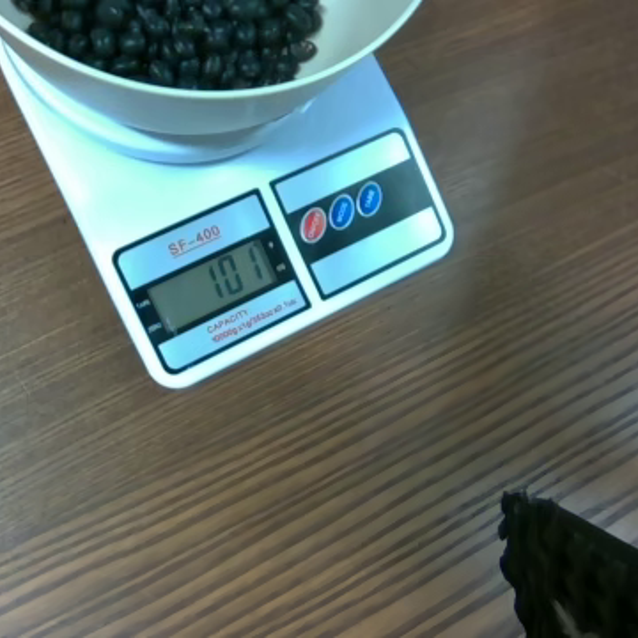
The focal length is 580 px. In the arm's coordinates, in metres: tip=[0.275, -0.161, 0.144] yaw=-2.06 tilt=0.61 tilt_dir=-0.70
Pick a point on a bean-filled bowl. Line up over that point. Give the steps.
Bean-filled bowl: pixel (186, 68)
Where the gripper would land: (194, 447)
Offset right in the image ~ -0.010 m
Offset up in the image ~ 0.138 m
Image right, in the arm's axes = (cos(yaw), sin(yaw)) = (cos(-2.06), sin(-2.06)) = (-0.470, -0.883)
Image up, in the arm's axes = (-sin(yaw), cos(yaw)) = (0.883, -0.470)
Move = offset right * image right + offset up * image up = -0.010 * (-0.470, -0.883) + 0.138 * (0.883, -0.470) = (0.127, -0.056) m
Target = tip + move = (0.275, -0.161) + (0.127, -0.056) = (0.402, -0.217) m
Distance to move = sqrt(0.127**2 + (-0.056)**2) = 0.139 m
Lined up already (within 0.02 m)? 0.139 >= 0.02, so no
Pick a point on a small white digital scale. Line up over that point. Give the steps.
Small white digital scale: pixel (241, 241)
Where the gripper would land: (194, 447)
Offset right in the image ~ 0.017 m
Offset up in the image ~ 0.086 m
Image right, in the arm's axes = (cos(yaw), sin(yaw)) = (cos(-2.06), sin(-2.06)) = (-0.470, -0.883)
Image up, in the arm's axes = (-sin(yaw), cos(yaw)) = (0.883, -0.470)
Move = offset right * image right + offset up * image up = 0.017 * (-0.470, -0.883) + 0.086 * (0.883, -0.470) = (0.068, -0.055) m
Target = tip + move = (0.275, -0.161) + (0.068, -0.055) = (0.343, -0.216) m
Distance to move = sqrt(0.068**2 + (-0.055)**2) = 0.087 m
Lined up already (within 0.02 m)? 0.087 >= 0.02, so no
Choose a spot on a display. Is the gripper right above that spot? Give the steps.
Display: pixel (234, 275)
Where the gripper would land: (194, 447)
Offset right in the image ~ 0.014 m
Offset up in the image ~ 0.072 m
Image right, in the arm's axes = (cos(yaw), sin(yaw)) = (cos(-2.06), sin(-2.06)) = (-0.470, -0.883)
Image up, in the arm's axes = (-sin(yaw), cos(yaw)) = (0.883, -0.470)
Move = offset right * image right + offset up * image up = 0.014 * (-0.470, -0.883) + 0.072 * (0.883, -0.470) = (0.057, -0.046) m
Target = tip + move = (0.275, -0.161) + (0.057, -0.046) = (0.332, -0.207) m
Distance to move = sqrt(0.057**2 + (-0.046)**2) = 0.073 m
Lined up (within 0.02 m)? 0.073 >= 0.02, so no
